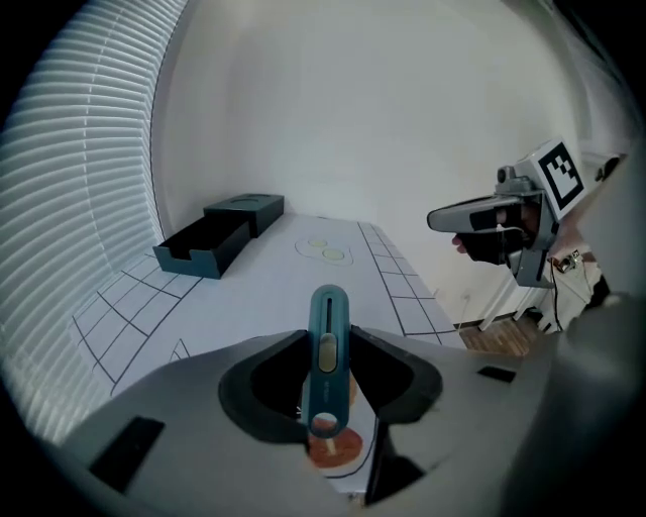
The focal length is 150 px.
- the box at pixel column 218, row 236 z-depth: 32.5 cm
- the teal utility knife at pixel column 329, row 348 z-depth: 8.4 cm
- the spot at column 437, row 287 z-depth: 66.6 cm
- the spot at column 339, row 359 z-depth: 8.0 cm
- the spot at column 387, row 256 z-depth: 33.6 cm
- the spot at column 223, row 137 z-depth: 39.7 cm
